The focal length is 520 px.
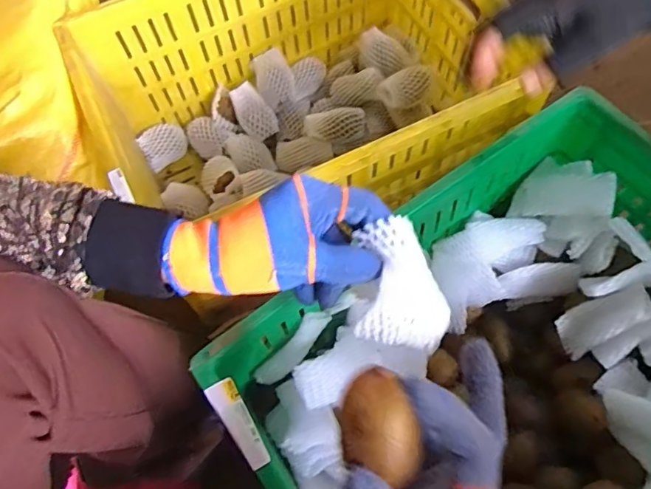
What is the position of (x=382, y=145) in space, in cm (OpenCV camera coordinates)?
(5.8, -10.1, 52.3)

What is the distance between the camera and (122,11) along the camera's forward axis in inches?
24.54

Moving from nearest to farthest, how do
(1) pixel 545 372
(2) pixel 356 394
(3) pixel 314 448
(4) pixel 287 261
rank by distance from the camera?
(2) pixel 356 394, (4) pixel 287 261, (3) pixel 314 448, (1) pixel 545 372

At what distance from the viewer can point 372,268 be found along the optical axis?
322 mm

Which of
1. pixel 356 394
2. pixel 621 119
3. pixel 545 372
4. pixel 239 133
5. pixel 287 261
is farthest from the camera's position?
pixel 239 133

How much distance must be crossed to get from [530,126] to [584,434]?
31.2 centimetres

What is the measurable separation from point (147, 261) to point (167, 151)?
512 mm

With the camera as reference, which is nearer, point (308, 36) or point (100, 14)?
point (100, 14)

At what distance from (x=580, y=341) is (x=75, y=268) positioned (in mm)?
482

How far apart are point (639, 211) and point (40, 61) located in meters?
0.67

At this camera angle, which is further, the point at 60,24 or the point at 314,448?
the point at 60,24

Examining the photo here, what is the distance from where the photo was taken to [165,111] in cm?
77.6

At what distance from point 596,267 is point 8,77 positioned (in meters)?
0.67

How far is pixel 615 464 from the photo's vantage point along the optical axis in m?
0.49

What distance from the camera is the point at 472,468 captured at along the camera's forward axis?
24.2 centimetres

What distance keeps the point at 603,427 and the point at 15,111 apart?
676 millimetres

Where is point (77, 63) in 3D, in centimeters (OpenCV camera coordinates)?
(-27.4, -19.9, 56.9)

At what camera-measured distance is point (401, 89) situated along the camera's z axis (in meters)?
0.73

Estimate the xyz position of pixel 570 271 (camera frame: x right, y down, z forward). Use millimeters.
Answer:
(272, 30, 573)

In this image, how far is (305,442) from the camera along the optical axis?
17.55 inches

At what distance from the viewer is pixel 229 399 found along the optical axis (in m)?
0.42

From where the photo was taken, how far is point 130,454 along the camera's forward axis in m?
0.47

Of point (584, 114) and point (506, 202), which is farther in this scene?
point (506, 202)
